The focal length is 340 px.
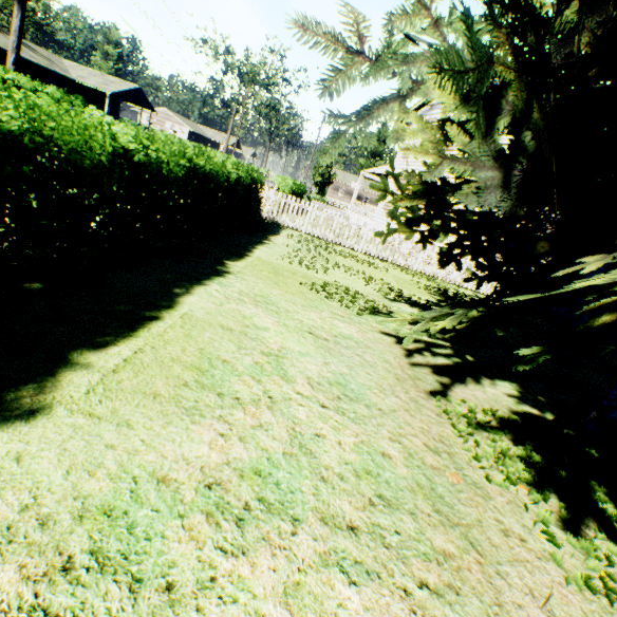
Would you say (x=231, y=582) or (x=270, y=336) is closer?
(x=231, y=582)

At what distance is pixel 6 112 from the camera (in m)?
2.71

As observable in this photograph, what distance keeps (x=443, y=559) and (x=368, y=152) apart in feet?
265

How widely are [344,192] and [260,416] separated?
66.7 m

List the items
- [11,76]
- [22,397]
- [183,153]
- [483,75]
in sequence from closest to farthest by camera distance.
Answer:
[483,75] → [22,397] → [183,153] → [11,76]

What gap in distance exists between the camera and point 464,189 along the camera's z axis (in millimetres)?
3746

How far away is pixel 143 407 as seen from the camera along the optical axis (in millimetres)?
2617

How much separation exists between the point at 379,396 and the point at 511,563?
1.78 metres

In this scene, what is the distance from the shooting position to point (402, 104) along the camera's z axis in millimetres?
3693

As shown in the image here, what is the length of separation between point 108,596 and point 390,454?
7.04 ft

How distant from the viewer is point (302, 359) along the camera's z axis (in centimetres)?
408

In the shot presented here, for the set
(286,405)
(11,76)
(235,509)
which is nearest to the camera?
(235,509)

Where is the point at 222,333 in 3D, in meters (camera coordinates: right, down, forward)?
(-1.02, 0.29, 4.06)

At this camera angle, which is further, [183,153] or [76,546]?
[183,153]

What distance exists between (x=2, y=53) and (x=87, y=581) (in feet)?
164

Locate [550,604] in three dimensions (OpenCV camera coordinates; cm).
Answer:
(153, 187, 215)

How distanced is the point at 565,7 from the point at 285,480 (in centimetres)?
381

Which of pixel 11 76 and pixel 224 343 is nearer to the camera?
pixel 224 343

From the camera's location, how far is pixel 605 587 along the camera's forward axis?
91.5 inches

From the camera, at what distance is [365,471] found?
8.88 ft

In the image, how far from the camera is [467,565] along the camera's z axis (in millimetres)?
2220

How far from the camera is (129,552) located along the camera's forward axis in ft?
5.67

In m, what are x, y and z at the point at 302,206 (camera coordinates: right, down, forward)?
(-0.22, -4.19, 13.80)
